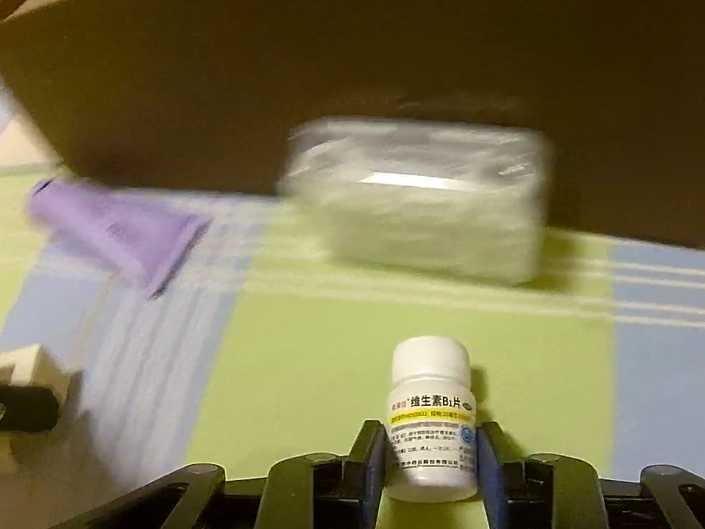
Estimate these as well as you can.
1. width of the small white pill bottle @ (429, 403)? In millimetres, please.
It measures about 23 millimetres.
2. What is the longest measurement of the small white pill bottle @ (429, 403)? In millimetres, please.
I'd guess 45 millimetres.
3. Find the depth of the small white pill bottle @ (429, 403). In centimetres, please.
13.8 centimetres, roughly.
